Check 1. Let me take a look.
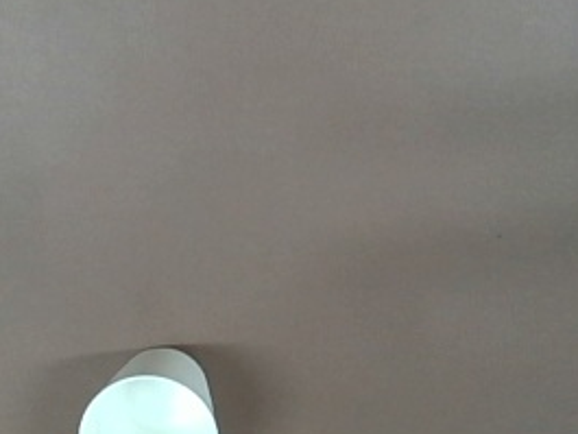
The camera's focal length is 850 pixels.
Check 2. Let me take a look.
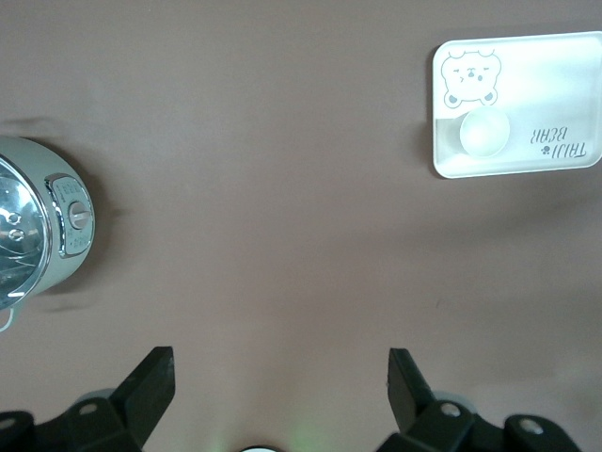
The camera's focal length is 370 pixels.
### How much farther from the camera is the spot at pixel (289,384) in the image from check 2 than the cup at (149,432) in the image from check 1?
22.8 cm

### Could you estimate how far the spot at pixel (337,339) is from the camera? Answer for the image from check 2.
68.5 cm

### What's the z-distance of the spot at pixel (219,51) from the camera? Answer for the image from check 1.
50.9 cm

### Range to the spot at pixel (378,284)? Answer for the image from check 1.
54.1 cm

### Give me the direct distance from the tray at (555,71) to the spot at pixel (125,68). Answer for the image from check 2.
70.7 cm

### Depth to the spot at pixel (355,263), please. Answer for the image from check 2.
65.8 cm

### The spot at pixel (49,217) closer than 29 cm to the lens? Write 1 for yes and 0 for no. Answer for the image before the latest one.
0

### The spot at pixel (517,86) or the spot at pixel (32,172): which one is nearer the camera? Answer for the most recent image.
the spot at pixel (32,172)

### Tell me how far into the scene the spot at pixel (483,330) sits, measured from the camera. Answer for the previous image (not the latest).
55.1 cm

